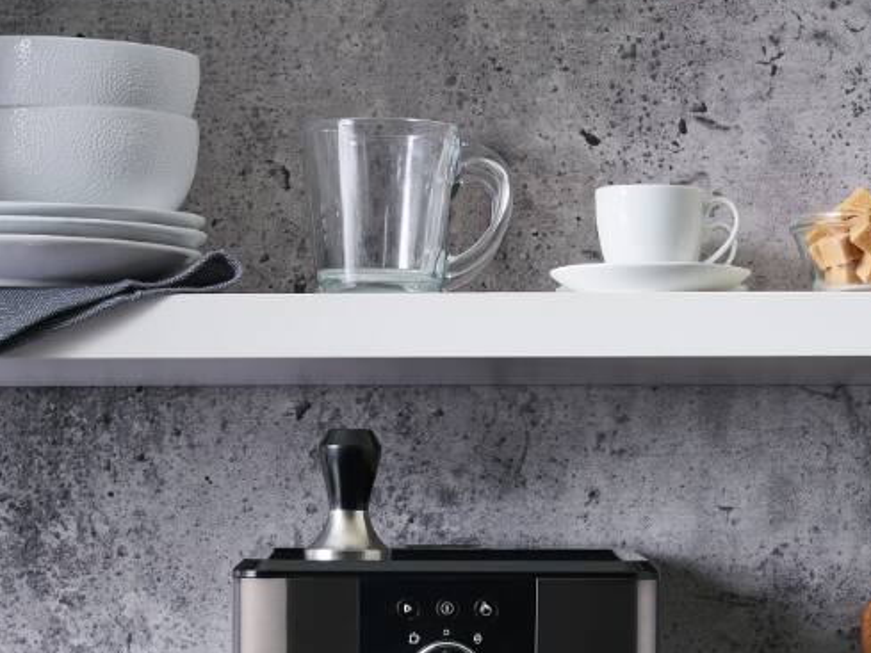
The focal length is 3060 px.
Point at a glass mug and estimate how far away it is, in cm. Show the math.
Pixel: (396, 203)
Edge pixels: (307, 180), (504, 230)
Apparent span = √((504 − 307)² + (230 − 180)²) = 203 px
Actual span ≈ 11.9 cm
Depth = focal length × actual span / apparent span = 3060 × 11.9 / 203 = 179.4 cm
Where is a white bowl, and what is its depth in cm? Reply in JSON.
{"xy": [75, 155], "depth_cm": 177.0}
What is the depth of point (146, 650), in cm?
195.4
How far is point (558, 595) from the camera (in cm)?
172.3
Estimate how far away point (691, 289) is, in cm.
177.7
